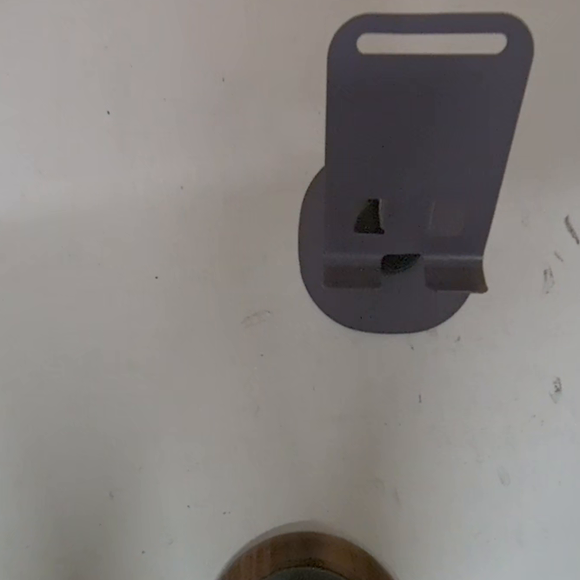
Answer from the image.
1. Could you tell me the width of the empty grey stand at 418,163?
Approx. 2 inches.
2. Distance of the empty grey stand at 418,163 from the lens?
Approx. 7 inches.
